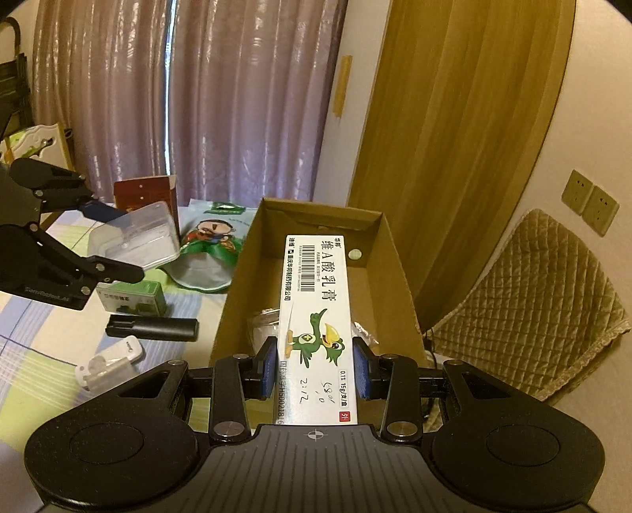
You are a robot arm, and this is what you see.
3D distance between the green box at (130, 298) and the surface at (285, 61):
119.7cm
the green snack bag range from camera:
44.4cm
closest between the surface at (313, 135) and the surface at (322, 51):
The surface at (322, 51)
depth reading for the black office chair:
Not in this picture
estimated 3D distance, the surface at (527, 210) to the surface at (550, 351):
34.8cm
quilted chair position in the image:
(533, 300)
